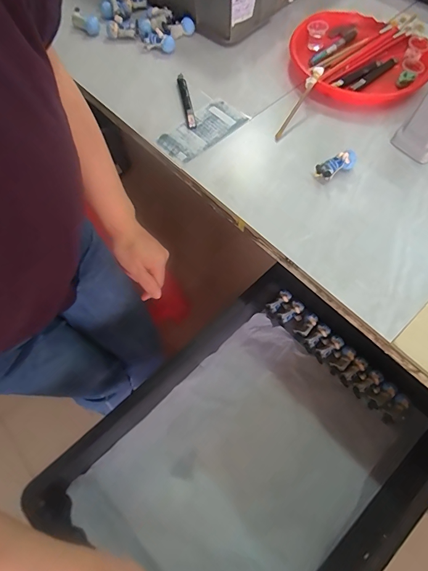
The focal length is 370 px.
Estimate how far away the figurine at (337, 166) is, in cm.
55.9
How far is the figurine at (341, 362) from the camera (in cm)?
70.6
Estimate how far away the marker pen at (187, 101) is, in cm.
64.9
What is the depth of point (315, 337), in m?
0.71
